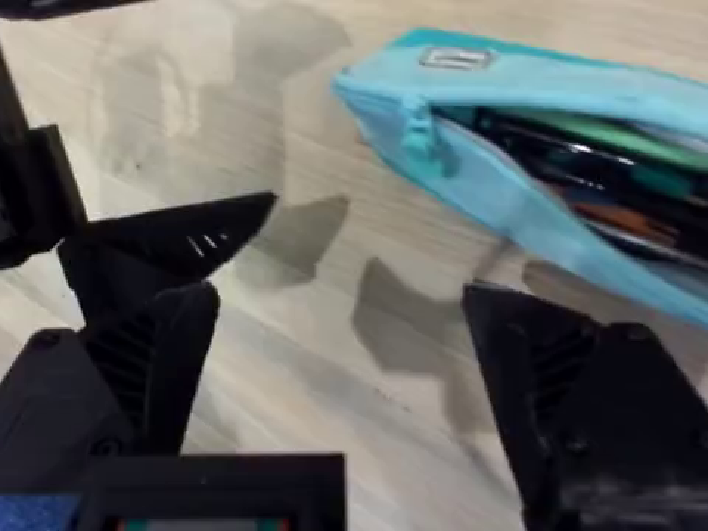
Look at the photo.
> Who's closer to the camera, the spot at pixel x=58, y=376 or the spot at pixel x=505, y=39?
It's the spot at pixel x=58, y=376.
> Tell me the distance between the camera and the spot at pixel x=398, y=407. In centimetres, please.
Its depth is about 33.3 cm.
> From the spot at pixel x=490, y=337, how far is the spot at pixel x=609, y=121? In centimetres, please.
Approximately 13.7 cm.
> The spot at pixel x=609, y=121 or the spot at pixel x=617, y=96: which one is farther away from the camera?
The spot at pixel x=609, y=121, I'd say.
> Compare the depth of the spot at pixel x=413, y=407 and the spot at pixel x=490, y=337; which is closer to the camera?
The nearer one is the spot at pixel x=490, y=337.
